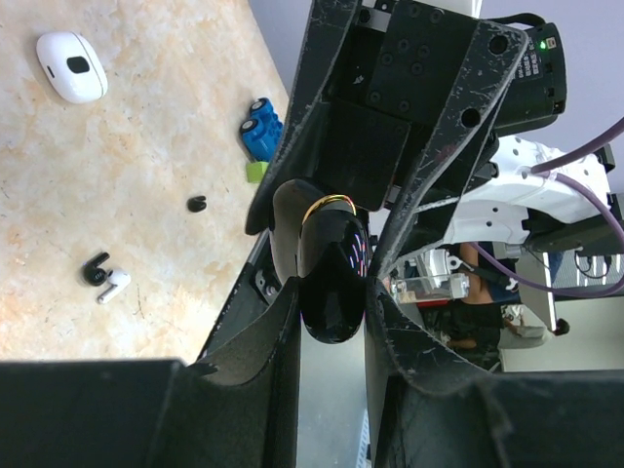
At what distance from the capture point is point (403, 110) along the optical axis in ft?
0.648

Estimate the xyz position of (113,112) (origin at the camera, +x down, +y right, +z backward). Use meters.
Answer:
(-0.111, -0.181, -0.394)

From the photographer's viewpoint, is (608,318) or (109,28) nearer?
(109,28)

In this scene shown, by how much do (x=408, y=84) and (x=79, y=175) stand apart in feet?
0.931

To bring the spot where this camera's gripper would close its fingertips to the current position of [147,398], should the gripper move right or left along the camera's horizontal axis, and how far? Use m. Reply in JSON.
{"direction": "left", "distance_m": 0.021}

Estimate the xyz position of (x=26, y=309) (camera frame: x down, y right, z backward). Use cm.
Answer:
(5.3, -19.8, -30.2)

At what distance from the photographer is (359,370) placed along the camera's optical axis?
0.853 metres

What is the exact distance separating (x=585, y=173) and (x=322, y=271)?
1.296 feet

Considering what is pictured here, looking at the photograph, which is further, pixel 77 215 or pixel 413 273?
pixel 413 273

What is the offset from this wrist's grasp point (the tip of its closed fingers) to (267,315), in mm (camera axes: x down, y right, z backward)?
(2, -20, 38)

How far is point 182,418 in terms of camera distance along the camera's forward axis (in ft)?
0.128

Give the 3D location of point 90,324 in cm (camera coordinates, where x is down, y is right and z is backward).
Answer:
(7.2, -17.6, -34.3)

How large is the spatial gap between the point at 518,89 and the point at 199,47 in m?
0.412

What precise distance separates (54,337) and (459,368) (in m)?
0.326

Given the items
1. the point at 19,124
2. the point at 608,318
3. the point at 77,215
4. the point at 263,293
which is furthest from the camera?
the point at 608,318

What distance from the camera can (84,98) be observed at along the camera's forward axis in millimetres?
348

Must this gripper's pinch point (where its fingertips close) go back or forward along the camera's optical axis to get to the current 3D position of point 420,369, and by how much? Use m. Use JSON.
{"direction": "back", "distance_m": 0.074}

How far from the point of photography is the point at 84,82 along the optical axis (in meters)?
0.342

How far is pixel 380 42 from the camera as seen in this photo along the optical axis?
0.199 m

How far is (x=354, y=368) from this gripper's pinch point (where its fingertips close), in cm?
73.0

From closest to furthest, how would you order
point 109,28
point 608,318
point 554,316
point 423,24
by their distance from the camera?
point 423,24 < point 109,28 < point 554,316 < point 608,318

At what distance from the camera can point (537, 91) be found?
0.241 m

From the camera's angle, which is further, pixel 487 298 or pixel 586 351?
pixel 586 351

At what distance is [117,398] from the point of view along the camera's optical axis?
0.033 metres

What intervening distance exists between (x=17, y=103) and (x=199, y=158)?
7.91 inches

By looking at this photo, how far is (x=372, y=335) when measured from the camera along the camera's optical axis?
0.111 metres

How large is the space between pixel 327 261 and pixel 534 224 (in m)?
0.442
